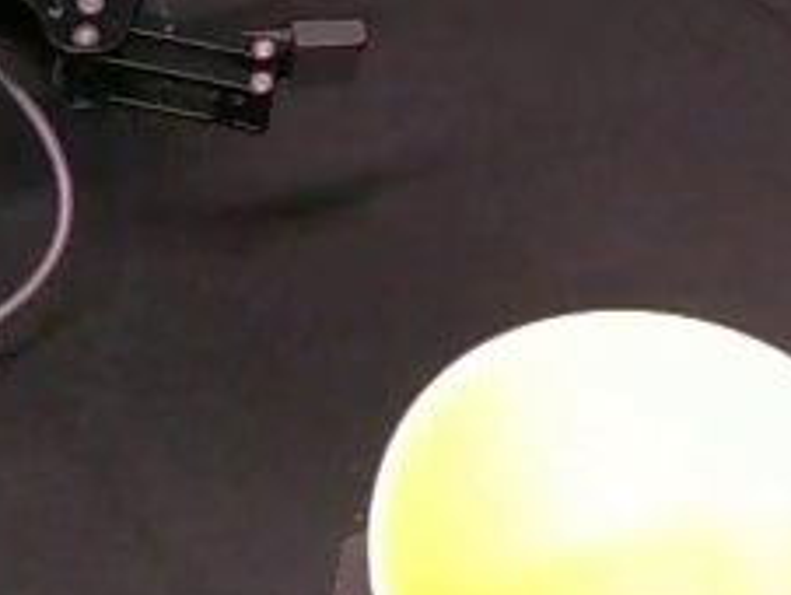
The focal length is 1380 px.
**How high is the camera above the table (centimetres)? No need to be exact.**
About 29 cm

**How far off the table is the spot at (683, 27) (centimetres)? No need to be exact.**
About 0 cm

